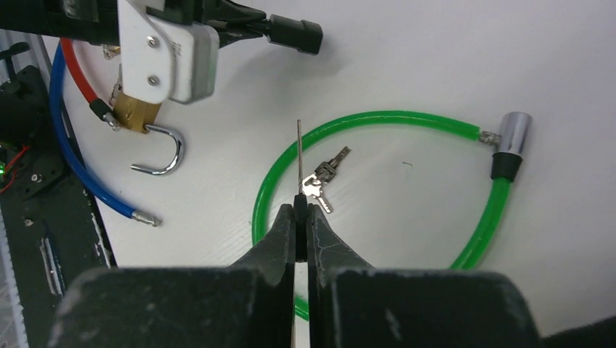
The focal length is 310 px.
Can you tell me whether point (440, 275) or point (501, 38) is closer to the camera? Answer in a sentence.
I'd say point (440, 275).
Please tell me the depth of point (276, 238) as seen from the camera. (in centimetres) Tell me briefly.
Roughly 9.9 centimetres from the viewpoint.
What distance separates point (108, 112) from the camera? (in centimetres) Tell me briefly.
Somewhere near 35.9 centimetres.
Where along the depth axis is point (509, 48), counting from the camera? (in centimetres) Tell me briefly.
28.8 centimetres from the camera.
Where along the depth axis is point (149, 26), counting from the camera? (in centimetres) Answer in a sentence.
That's 15.1 centimetres.
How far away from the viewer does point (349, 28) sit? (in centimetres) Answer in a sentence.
That's 33.6 centimetres.
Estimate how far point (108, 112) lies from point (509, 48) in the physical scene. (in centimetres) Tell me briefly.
About 42.4 centimetres apart.
